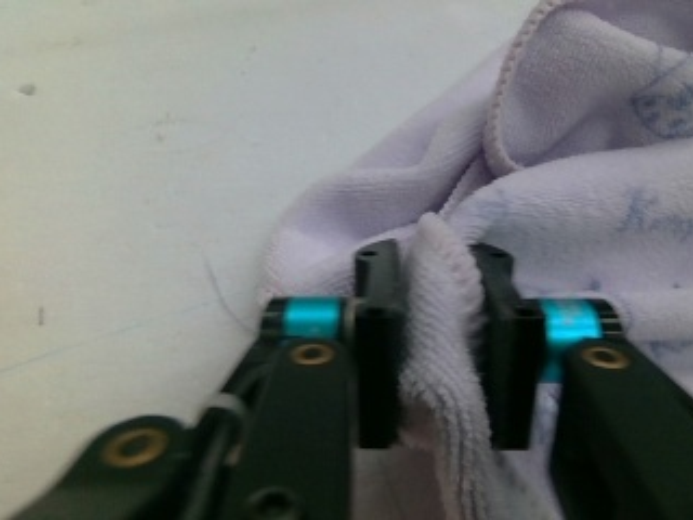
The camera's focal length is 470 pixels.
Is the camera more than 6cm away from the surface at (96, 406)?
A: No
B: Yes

B

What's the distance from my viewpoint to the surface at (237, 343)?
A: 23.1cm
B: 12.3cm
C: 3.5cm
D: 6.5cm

B

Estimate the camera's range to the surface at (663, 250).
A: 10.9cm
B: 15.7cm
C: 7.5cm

A

